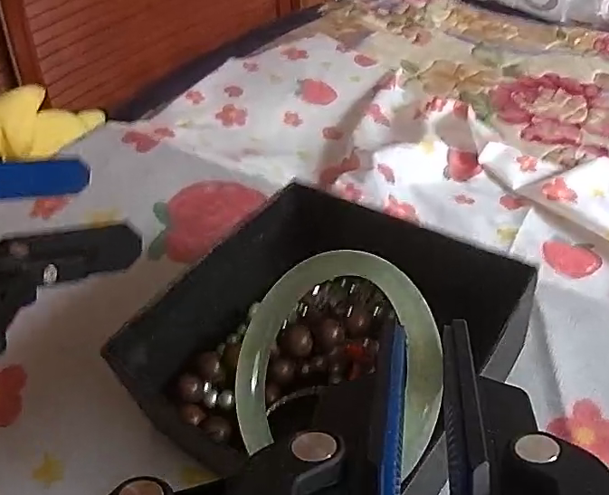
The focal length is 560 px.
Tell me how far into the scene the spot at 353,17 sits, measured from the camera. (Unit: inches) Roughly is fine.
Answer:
~48 inches.
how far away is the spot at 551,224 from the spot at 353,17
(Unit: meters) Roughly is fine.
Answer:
~0.76 meters.
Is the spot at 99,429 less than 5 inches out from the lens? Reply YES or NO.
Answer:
NO.
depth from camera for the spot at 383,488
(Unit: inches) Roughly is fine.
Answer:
~3 inches.
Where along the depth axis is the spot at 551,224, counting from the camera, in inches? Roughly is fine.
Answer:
~27 inches.
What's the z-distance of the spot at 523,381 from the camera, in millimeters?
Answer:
~232 millimeters.
